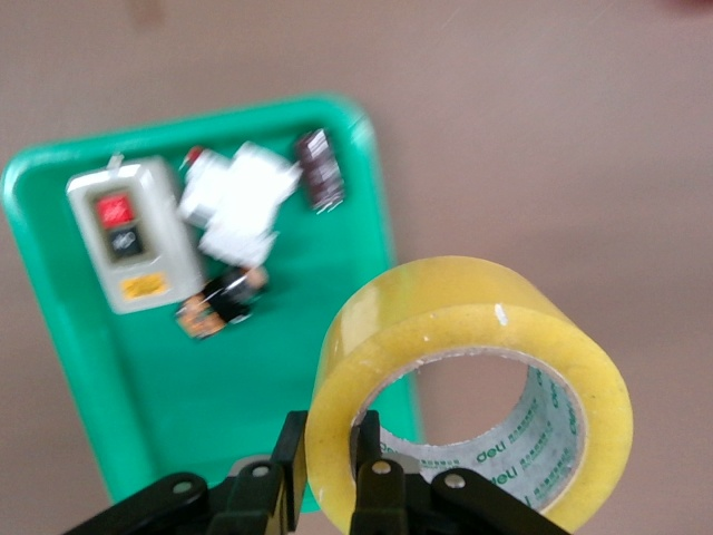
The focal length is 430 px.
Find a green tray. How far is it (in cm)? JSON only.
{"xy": [169, 401], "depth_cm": 37.3}
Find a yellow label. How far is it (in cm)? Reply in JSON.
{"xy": [147, 284], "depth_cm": 29.7}
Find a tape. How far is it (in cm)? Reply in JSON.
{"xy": [558, 454], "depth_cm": 16.0}
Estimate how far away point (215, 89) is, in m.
0.314
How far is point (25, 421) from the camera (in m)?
0.375
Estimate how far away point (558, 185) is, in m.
0.340
